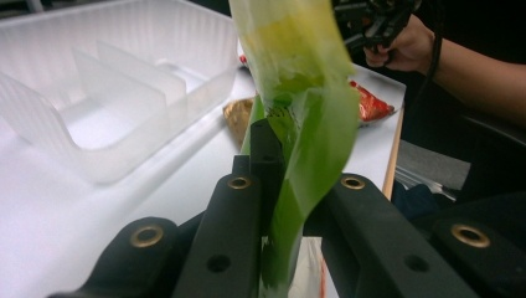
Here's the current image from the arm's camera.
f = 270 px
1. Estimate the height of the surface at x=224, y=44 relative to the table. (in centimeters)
6.4 cm
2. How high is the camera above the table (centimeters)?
20.9 cm
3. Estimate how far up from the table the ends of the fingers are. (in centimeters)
13.1 cm
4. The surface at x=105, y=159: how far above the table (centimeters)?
3.7 cm
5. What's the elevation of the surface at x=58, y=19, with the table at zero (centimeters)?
8.9 cm
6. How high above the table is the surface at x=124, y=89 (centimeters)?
4.6 cm
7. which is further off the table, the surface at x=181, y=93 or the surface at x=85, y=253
the surface at x=181, y=93
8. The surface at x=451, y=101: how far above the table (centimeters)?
1.5 cm
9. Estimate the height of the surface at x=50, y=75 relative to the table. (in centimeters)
4.0 cm
